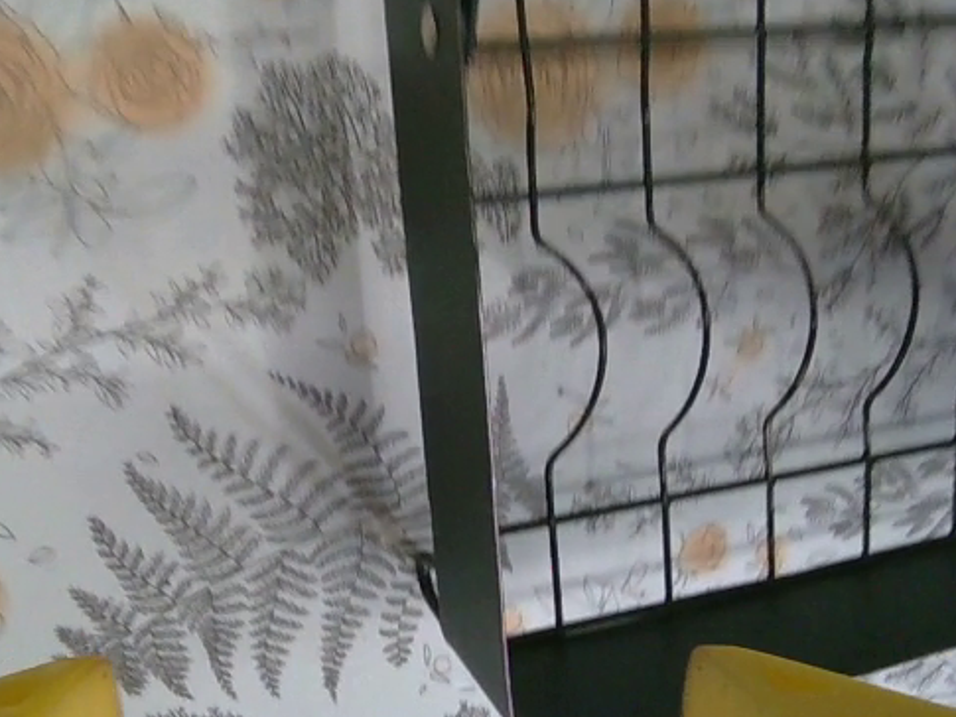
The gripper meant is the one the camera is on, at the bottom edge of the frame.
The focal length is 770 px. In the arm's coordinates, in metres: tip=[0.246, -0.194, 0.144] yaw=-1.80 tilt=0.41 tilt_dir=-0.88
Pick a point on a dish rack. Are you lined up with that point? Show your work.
Dish rack: at (570, 682)
Spot straight below the gripper: (277, 472)
Offset right in the image ≈ 0.071 m
Offset up in the image ≈ -0.054 m
Image right, in the arm's axes = (cos(yaw), sin(yaw)) = (cos(-1.80), sin(-1.80)) = (-0.227, -0.974)
Image up, in the arm's axes = (-sin(yaw), cos(yaw)) = (0.974, -0.227)
Move = offset right · image right + offset up · image up = 0.071 · (-0.227, -0.974) + (-0.054) · (0.974, -0.227) = (-0.069, -0.057) m
Target = tip + move = (0.246, -0.194) + (-0.069, -0.057) = (0.177, -0.251) m
Length of the move = √((-0.069)² + (-0.057)²) = 0.089 m
Lined up (within 0.02 m)? 0.089 ≥ 0.02, so no
